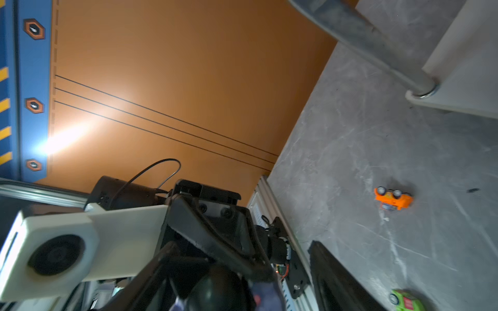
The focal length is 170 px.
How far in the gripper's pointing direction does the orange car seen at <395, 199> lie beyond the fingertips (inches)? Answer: 6.0 in along the approach axis.
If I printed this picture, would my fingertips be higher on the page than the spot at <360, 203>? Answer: No.
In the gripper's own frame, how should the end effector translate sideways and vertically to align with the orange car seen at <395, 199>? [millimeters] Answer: Move 245 mm right and 102 mm down.
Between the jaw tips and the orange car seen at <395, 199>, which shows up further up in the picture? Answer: In the picture, the orange car seen at <395, 199> appears further up.
